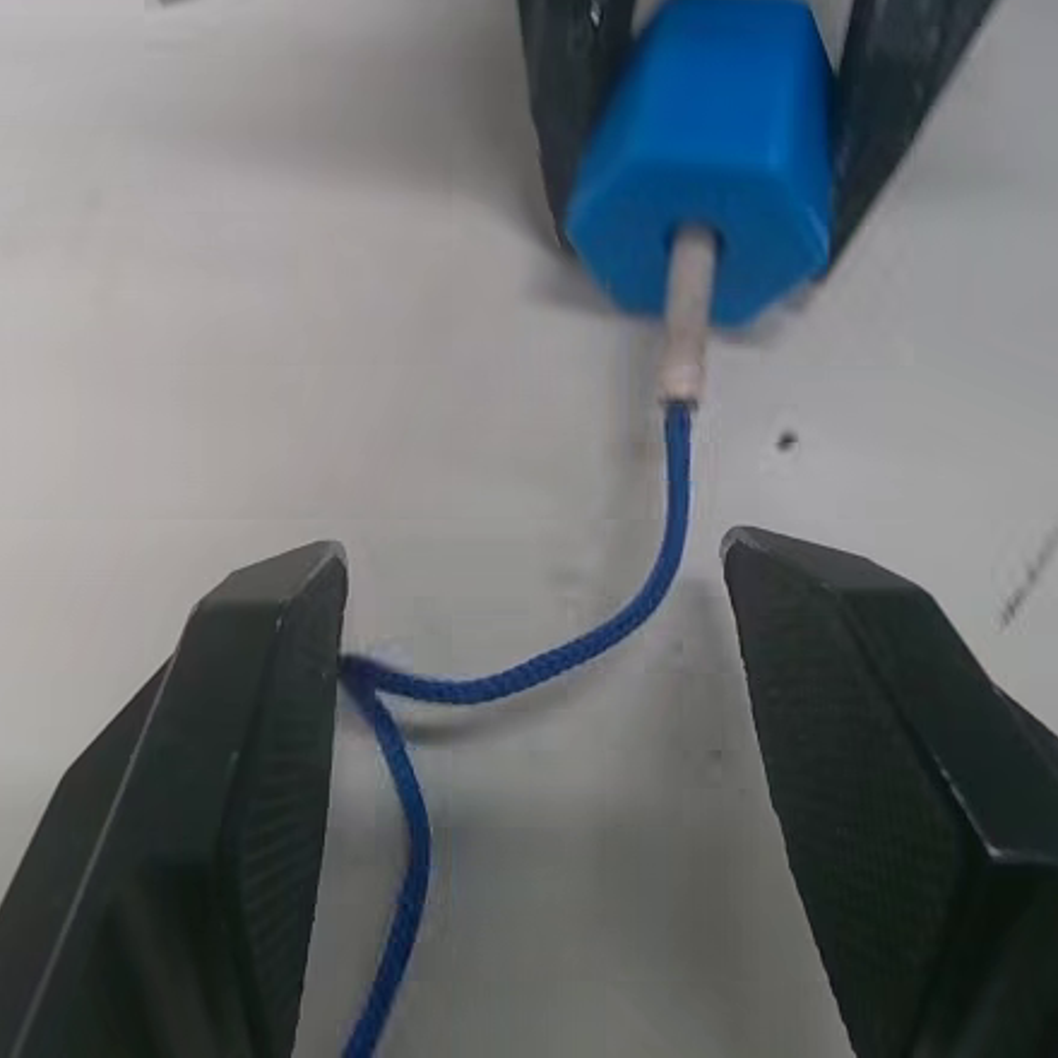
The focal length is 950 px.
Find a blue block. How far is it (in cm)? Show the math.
Location: (710, 133)
Opposite edges: (587, 154), (830, 163)
Apparent size = √((830 − 587)² + (163 − 154)²) = 243 px
Physical size ≈ 2.8 cm
Distance = focal length × physical size / apparent size = 950 × 2.8 / 243 = 10.9 cm
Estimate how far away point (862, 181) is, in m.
0.11
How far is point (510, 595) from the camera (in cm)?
11.0
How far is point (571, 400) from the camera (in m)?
0.12
